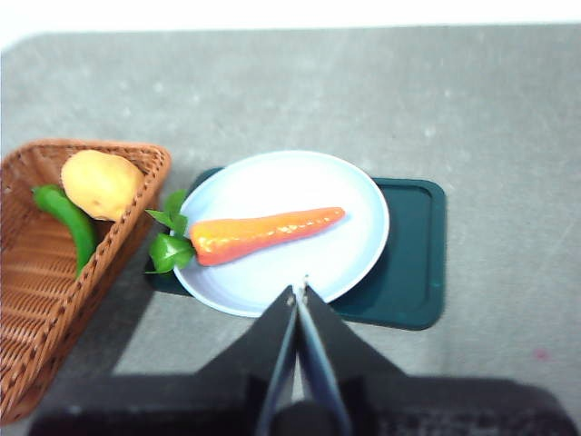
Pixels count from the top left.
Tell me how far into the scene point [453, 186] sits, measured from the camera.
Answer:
41.2 centimetres.
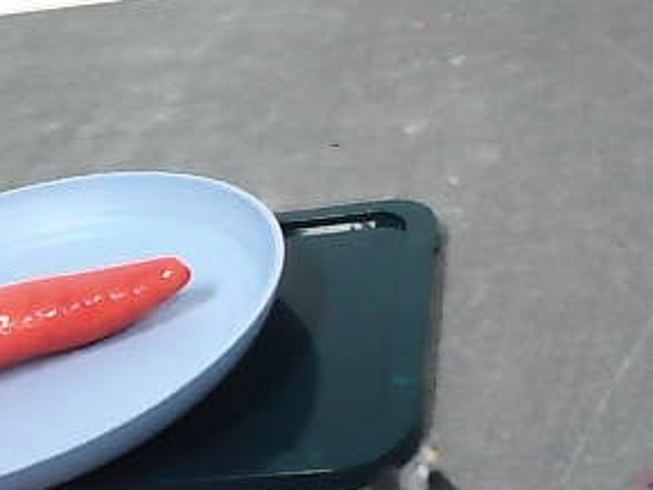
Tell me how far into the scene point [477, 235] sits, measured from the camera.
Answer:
41.0 centimetres.
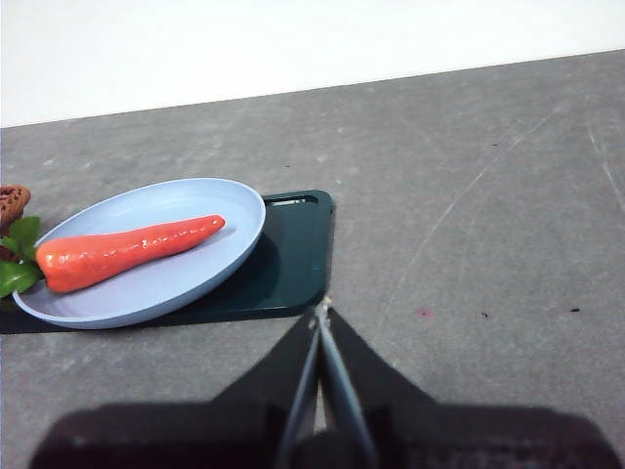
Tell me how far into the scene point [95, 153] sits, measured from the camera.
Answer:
63.6 centimetres.
